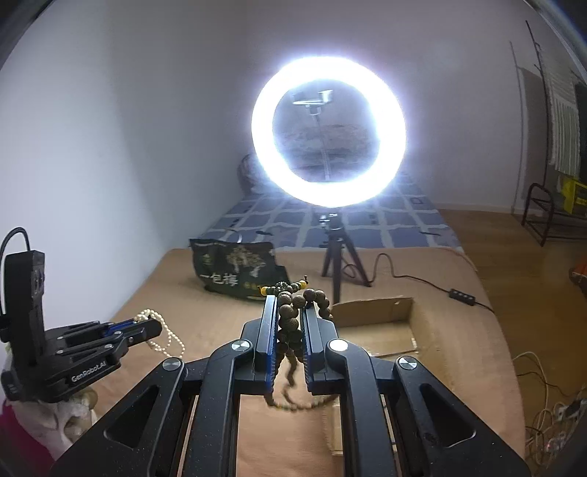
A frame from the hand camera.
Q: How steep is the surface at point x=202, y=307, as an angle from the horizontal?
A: 0°.
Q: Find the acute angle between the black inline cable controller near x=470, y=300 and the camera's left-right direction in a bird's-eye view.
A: 44°.
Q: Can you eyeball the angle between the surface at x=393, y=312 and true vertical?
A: 6°.
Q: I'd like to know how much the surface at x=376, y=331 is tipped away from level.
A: 1°.
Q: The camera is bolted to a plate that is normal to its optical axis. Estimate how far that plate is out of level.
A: 62°.
